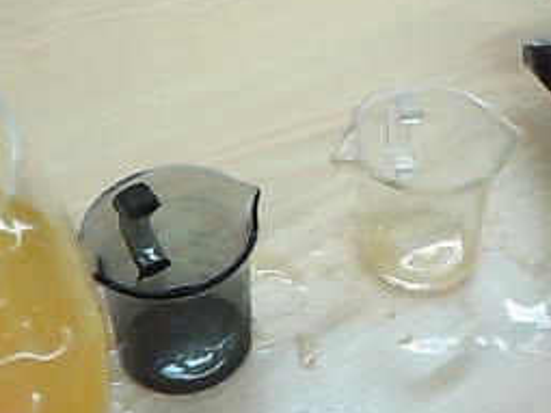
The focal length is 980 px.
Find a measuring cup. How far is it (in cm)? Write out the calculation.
Pixel: (169, 236)
Opposite edges: (159, 389), (172, 165)
Apparent size = √((172 − 159)² + (389 − 165)²) = 224 px
Physical size ≈ 7.9 cm
Depth = focal length × physical size ÷ apparent size = 980 × 7.9 ÷ 224 = 34.6 cm
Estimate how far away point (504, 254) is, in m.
0.400
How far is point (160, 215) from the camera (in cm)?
34.5
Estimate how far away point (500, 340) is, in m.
0.368
